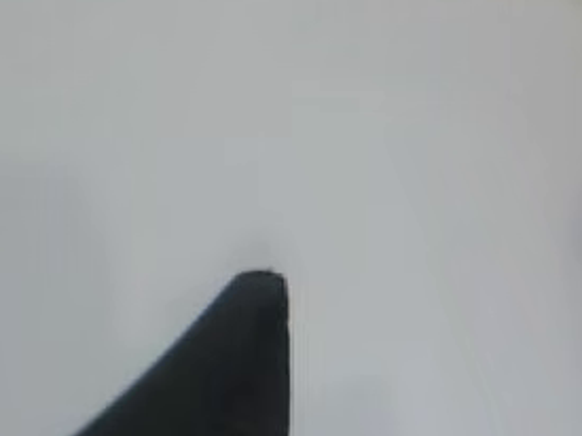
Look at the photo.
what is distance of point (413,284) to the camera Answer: About 31 centimeters from the camera.
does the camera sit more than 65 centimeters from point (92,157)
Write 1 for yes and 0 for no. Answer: 0
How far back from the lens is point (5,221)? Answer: It's 36 centimeters away.
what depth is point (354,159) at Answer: The depth is 33 centimeters.
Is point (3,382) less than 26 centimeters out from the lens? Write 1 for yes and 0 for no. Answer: 0
